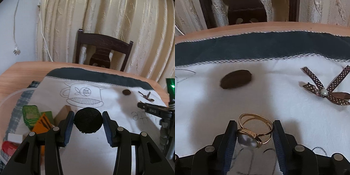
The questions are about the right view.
If you measured the brown oval disc at (236,78) with a tape, what would you get along its longest side, in millimeters?
46
From where this photo was taken, how far away is the brown oval disc at (236,78), in millimeters?
175
For the white cloth at (297,110) and the grey pearl at (249,139), which is farther from the camera?
white cloth
